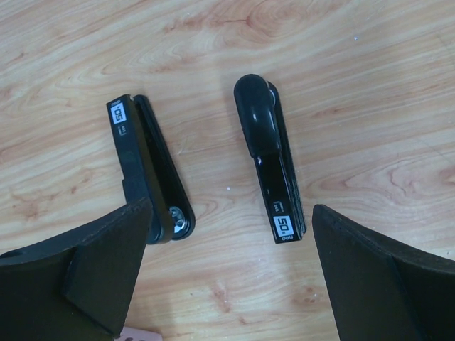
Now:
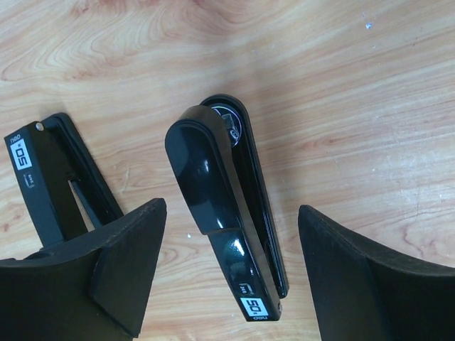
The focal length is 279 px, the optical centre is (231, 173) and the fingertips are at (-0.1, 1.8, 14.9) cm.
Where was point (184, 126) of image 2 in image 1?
[249, 78]
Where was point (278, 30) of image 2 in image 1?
[300, 41]
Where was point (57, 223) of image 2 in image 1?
[141, 159]
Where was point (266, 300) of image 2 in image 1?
[293, 217]
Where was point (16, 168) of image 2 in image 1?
[113, 123]
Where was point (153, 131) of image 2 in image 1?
[210, 106]
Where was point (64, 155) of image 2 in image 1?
[141, 123]
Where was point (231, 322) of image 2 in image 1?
[257, 266]
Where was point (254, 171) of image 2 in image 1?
[283, 131]
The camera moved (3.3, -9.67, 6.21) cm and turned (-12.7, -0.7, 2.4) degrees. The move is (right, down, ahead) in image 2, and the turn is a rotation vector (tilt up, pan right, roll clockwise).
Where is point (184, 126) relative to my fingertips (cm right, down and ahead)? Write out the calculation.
In image 1: (249, 78)
Lens distortion: small
With the camera's turn undone = (249, 78) rotated by (12.7, 0.7, -2.4) degrees = (249, 1)
Parallax in y = 1 - 126 = -125 px
Pixels from centre = 1 - 173 = -172 px
Depth = (focal length * move down - pixels from centre * move ahead) / parallax = (279 * (-9.67) - (-172) * 6.21) / (-125) = (-2697.93 - (-1068.12)) / (-125) = -1629.81 / (-125) = 13.0 cm
Right of the camera = (x - centre x) * depth / focal length = (184 - 231) * 13.0 / 279 = -2.2 cm
Down from the camera = (y - centre y) * depth / focal length = (126 - 173) * 13.0 / 279 = -2.2 cm
Offset = (right, down, depth) - fingertips = (-2.2, -2.2, 13.0) - (-0.1, 1.8, 14.9) = (-2.1, -4.0, -1.9) cm
Is that point where the fingertips would close? no
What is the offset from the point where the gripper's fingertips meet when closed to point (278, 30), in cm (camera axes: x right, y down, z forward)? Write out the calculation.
In image 1: (300, 41)
Lens distortion: small
With the camera's turn undone = (300, 41) rotated by (12.7, 0.7, -2.4) degrees = (306, -49)
Parallax in y = -49 - 30 = -79 px
Pixels from centre = -49 - 173 = -222 px
Depth = (focal length * move down - pixels from centre * move ahead) / parallax = (279 * (-9.67) - (-222) * 6.21) / (-79) = (-2697.93 - (-1378.62)) / (-79) = -1319.31 / (-79) = 16.7 cm
Right of the camera = (x - centre x) * depth / focal length = (278 - 231) * 16.7 / 279 = 2.8 cm
Down from the camera = (y - centre y) * depth / focal length = (30 - 173) * 16.7 / 279 = -8.6 cm
Offset = (right, down, depth) - fingertips = (2.8, -8.6, 16.7) - (-0.1, 1.8, 14.9) = (2.9, -10.4, 1.8) cm
Is that point where the fingertips would close? no
